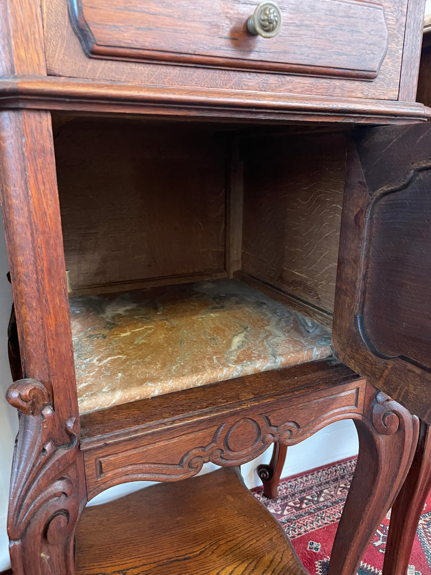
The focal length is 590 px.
Determine the length of the carved scroll motif near (216, 451). Tell me briefly.
213 mm or so.
Please report the distance between the lens and the marble shelf insert. Answer in a sentence.
It's 703 mm away.
How much distance separates the camera from the carved scroll motif near (216, 451)? Tell me briefly.
Somewhere near 607 mm.
